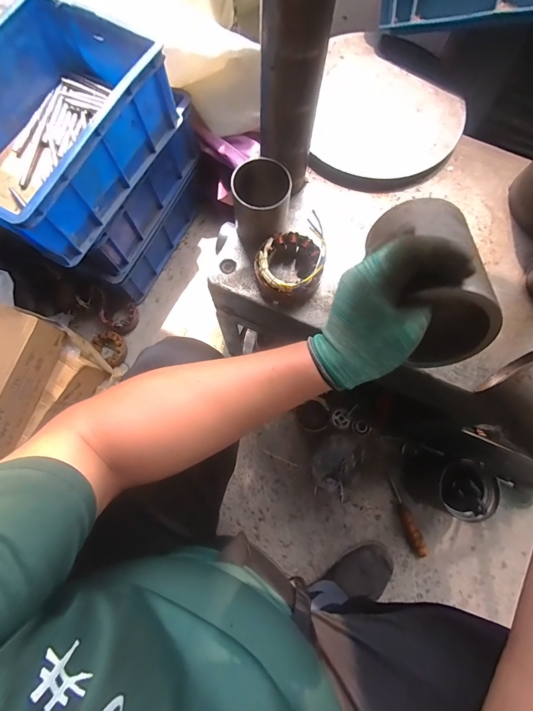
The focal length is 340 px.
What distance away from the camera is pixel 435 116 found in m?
0.495

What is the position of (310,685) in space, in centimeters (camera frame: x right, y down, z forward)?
(4.0, 29.4, 29.9)

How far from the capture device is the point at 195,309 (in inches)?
35.26

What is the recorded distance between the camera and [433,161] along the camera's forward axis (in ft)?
1.582

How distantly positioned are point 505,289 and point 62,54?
909 mm

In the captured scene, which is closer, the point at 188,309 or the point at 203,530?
the point at 203,530

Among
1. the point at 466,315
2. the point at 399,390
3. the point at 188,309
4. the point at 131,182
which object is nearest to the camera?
the point at 466,315

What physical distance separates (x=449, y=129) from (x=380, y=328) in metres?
0.414

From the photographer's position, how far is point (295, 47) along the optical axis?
307mm

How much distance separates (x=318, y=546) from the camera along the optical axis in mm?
778

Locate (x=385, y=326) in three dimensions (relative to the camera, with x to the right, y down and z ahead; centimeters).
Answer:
(9.6, -2.4, 27.1)

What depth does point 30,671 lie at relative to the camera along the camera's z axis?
17.1 centimetres

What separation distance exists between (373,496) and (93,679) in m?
0.736

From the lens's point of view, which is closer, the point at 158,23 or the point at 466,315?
the point at 466,315

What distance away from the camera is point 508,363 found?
42.2 cm

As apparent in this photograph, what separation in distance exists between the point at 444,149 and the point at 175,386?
0.502 meters

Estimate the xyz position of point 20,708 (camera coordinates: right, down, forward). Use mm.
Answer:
(-115, 166, 157)

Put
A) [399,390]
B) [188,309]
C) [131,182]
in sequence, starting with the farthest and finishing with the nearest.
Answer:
1. [188,309]
2. [399,390]
3. [131,182]

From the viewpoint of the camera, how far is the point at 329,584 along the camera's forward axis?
26.95 inches

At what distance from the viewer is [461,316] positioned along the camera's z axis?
1.332ft

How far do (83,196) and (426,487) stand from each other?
3.067 ft

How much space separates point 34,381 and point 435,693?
2.685ft
